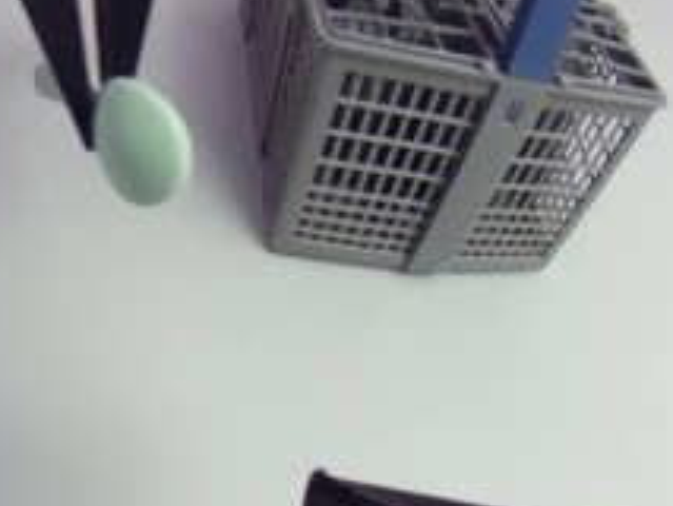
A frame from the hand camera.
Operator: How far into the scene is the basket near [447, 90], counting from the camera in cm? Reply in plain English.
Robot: The distance from the camera to the basket near [447, 90] is 24.9 centimeters.
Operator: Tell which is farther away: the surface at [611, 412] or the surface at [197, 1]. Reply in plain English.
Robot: In terms of distance to the camera, between the surface at [611, 412] and the surface at [197, 1] the larger belongs to the surface at [197, 1].
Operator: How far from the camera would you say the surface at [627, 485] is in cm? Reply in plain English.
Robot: The surface at [627, 485] has a depth from the camera of 29.5 centimeters.
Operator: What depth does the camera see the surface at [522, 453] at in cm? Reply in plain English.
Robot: Relative to the camera, the surface at [522, 453] sits at a depth of 29.1 centimeters.
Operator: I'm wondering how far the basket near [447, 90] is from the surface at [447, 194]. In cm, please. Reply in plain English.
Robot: Measured point to point, the surface at [447, 194] and the basket near [447, 90] are 4.6 centimeters apart.
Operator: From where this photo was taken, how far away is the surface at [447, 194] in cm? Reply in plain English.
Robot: From where the picture was taken, the surface at [447, 194] is about 28.0 centimeters away.
